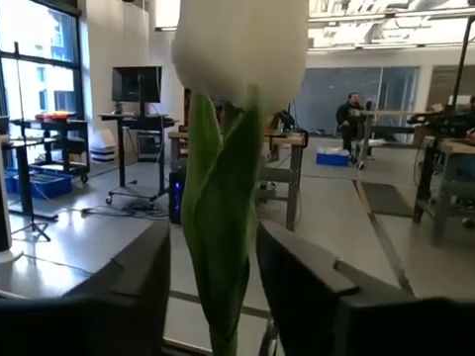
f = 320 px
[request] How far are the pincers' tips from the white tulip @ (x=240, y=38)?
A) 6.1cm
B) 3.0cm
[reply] A)
